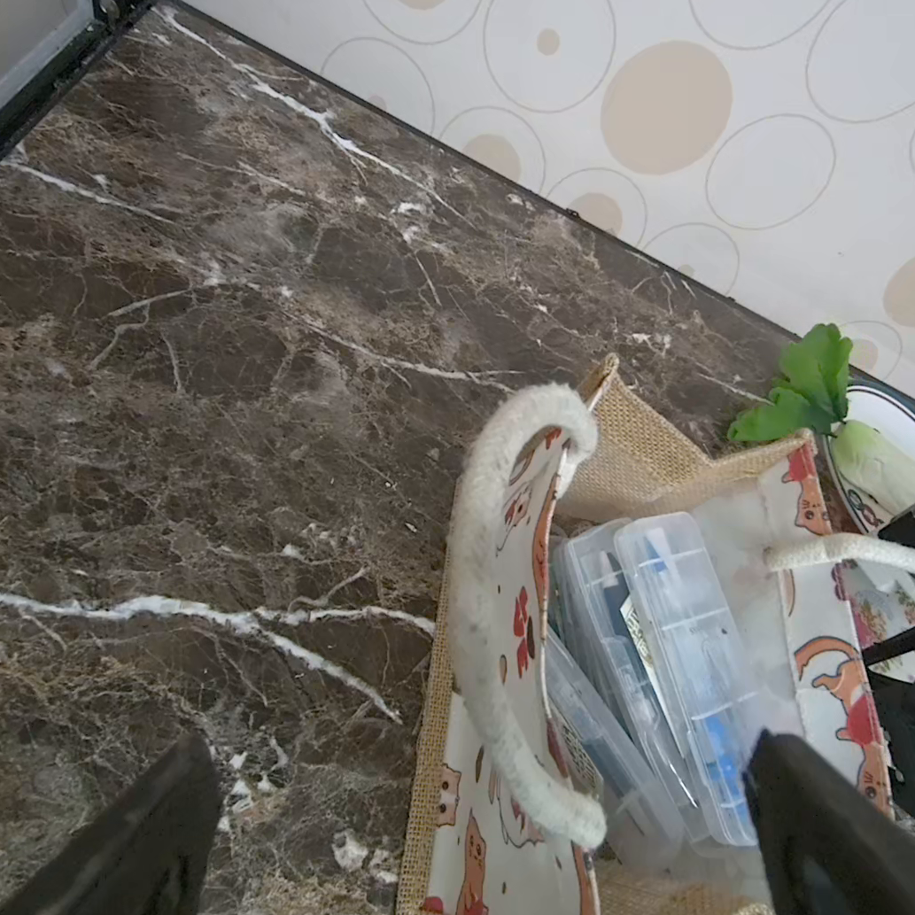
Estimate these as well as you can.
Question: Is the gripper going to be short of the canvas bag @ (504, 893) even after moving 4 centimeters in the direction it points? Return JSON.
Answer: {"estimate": true}

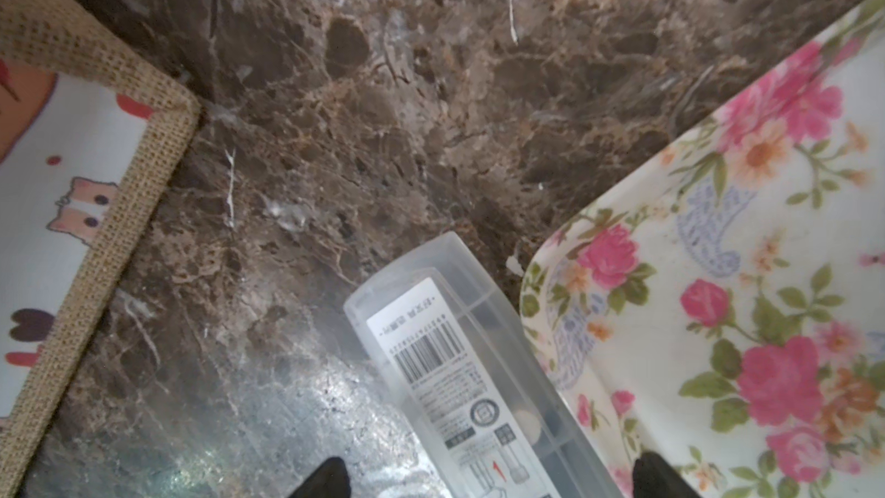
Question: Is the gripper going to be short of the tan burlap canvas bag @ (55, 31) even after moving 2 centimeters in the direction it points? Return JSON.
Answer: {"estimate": true}

